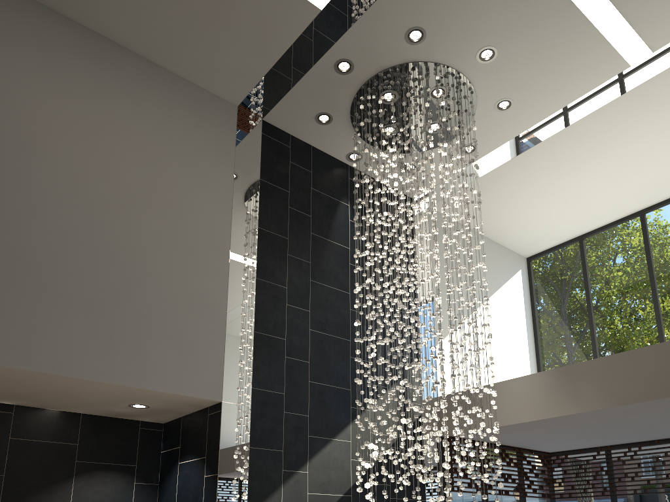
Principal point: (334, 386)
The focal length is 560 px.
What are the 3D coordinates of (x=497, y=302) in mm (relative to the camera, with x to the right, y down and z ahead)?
(2367, -1216, 8213)

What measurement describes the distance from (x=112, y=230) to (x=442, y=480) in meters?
4.41

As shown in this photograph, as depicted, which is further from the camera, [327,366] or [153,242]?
[327,366]

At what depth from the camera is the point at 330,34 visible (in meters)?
5.00

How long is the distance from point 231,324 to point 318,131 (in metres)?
2.54

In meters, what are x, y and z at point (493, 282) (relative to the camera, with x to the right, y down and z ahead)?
(2.31, -1.53, 8.24)

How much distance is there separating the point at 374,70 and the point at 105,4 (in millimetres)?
2397

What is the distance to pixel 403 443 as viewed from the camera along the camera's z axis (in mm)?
4811

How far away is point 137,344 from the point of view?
463 centimetres

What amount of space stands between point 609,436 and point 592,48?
4.17 metres

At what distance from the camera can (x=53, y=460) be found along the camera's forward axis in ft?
17.2

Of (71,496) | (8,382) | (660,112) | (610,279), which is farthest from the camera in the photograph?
(610,279)

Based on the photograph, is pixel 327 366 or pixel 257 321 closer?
pixel 257 321

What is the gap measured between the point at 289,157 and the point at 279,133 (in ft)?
0.91

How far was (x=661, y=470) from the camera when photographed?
6.91 m

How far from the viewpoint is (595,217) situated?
25.8 feet

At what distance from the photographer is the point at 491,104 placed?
5.81m

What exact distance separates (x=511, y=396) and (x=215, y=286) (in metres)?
3.31

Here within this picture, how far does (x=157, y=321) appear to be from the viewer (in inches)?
188

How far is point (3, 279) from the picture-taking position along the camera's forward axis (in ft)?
13.4

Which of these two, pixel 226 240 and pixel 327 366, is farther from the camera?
pixel 327 366

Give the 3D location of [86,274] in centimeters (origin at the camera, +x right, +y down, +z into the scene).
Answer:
(-197, -89, 449)

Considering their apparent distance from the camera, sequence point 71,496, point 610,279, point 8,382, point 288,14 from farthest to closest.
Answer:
1. point 610,279
2. point 71,496
3. point 288,14
4. point 8,382
